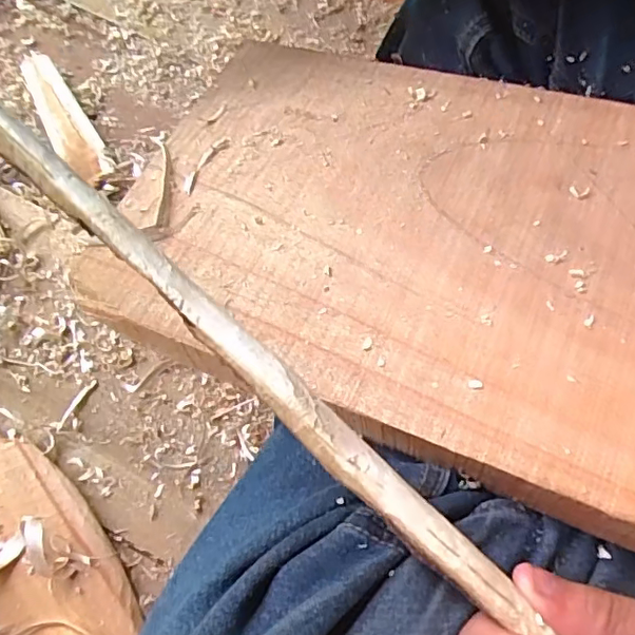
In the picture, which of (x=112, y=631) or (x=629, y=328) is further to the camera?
(x=112, y=631)

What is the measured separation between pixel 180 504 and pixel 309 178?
0.776 feet

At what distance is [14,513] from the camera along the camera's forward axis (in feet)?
1.219

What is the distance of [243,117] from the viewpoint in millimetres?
323

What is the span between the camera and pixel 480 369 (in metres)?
0.228

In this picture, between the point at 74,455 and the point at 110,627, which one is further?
the point at 74,455

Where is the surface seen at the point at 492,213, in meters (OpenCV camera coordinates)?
(0.079, -0.047, 0.265)

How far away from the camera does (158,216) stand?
290mm

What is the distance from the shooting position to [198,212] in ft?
0.957

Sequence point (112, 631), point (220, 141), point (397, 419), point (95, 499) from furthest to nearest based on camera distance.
point (95, 499)
point (112, 631)
point (220, 141)
point (397, 419)

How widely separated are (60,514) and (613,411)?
329mm

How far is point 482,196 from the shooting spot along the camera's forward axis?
27.1cm

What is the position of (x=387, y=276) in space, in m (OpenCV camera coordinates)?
(0.031, -0.018, 0.257)

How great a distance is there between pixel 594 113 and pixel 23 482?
0.397 meters

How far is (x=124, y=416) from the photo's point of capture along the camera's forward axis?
0.414 metres

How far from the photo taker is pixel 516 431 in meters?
0.214

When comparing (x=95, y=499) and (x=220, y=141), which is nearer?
(x=220, y=141)

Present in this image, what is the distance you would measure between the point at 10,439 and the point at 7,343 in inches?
2.80

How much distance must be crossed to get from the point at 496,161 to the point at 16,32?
46.1 centimetres

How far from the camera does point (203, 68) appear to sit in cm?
51.2

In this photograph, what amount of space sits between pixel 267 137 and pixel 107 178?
0.665 feet

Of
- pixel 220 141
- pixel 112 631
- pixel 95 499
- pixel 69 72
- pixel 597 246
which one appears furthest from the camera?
pixel 69 72

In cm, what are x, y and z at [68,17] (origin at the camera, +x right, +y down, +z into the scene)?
(-22.4, -27.0, 52.8)
